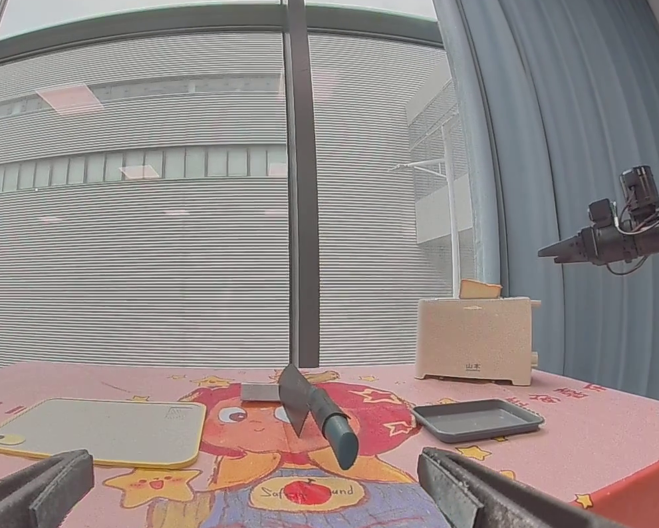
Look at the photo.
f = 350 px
> Give me the range from the camera to the point at <528, 258>. In centimetres, please. A rough figure will do. Digits only.
105
> Depth comparison between the point at <230, 411> and the point at <239, 86>: which is farther?
point at <239, 86>
> Estimate the camera's range to the point at <131, 50>. In centimetres, please. A rough figure will do. Digits only.
113
> Say the depth of the point at <203, 271>. In centimetres, please. A rough figure will do. Digits only.
114
> What's the distance from my viewpoint to the point at <14, 194>, in centimetres? A rough figure will do. Digits only.
99
> Along the viewing direction, how far away is the point at <54, 324>, in centimetres? A rough figure will do. Digits only.
100
